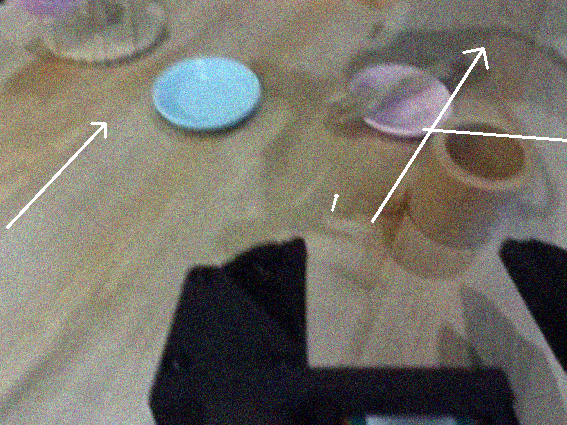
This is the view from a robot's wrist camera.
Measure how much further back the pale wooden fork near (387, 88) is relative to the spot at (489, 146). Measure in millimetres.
68

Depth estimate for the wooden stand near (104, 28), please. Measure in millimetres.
374

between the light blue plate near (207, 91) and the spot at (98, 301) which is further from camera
light blue plate near (207, 91)

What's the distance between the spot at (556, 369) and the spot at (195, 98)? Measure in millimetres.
294

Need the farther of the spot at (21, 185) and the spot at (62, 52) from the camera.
spot at (62, 52)

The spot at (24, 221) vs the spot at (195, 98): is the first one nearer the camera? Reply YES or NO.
YES

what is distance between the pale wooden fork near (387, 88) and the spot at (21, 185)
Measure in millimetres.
261

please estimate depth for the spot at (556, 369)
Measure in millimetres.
219

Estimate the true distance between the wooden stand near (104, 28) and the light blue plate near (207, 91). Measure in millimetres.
117

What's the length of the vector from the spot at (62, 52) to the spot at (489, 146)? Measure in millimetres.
330

